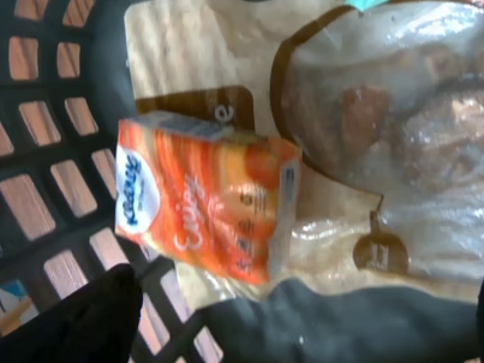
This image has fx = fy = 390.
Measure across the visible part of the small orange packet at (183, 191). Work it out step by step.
Actual size ≈ 7.6 cm
Edge pixels: (117, 176), (293, 217)
Apparent size = sqrt((293 - 117)^2 + (217 - 176)^2) = 181 px
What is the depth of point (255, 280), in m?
0.14
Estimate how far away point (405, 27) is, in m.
0.16
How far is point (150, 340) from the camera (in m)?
0.17
